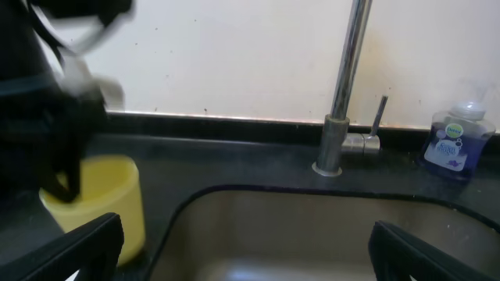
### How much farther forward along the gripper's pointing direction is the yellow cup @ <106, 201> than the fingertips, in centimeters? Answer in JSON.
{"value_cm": 7.6}

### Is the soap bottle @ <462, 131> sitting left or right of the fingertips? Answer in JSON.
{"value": "right"}

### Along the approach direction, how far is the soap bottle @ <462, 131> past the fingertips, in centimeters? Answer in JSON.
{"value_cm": 27.8}

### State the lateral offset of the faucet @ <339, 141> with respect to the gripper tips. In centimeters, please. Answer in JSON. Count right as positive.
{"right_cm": 11.6}

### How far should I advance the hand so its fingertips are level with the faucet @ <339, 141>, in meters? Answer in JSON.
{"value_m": 0.257}

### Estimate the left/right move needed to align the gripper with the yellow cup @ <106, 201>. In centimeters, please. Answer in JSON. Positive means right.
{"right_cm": -12.6}

